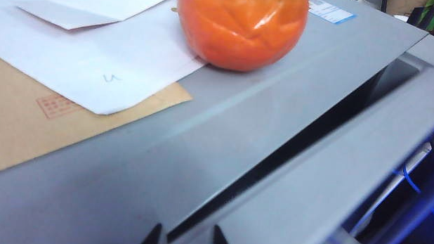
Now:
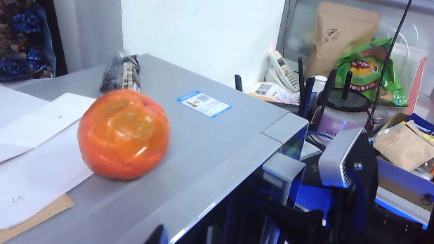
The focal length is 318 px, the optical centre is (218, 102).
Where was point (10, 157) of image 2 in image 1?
[90, 25]
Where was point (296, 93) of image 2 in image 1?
hidden
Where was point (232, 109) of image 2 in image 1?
[358, 19]
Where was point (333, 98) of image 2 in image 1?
hidden
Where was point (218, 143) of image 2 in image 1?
[356, 54]
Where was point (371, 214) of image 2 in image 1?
moved
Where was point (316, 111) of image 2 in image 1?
hidden
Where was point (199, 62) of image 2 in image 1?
out of view
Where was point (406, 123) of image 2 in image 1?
out of view
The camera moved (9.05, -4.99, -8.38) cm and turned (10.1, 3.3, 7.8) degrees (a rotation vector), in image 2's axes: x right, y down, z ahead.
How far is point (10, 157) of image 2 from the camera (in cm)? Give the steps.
In image 1: (90, 25)
Lens distortion: small
Corrected for the turn = (90, 25) rotated by (-10.1, -3.3, -7.8) degrees = (66, 100)
Parallax in y = 100 - 157 = -57 px
Pixels from centre = 100 - 102 = -2 px
Depth = (focal length × move down - pixels from centre × move ahead) / parallax = (318 × (-4.99) - (-2) × (-8.38)) / (-57) = (-1586.82 - 16.76) / (-57) = -1603.58 / (-57) = 28.1 cm
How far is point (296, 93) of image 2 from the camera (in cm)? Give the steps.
In image 1: hidden, so can't triangulate
Estimated depth ≈ 93.7 cm
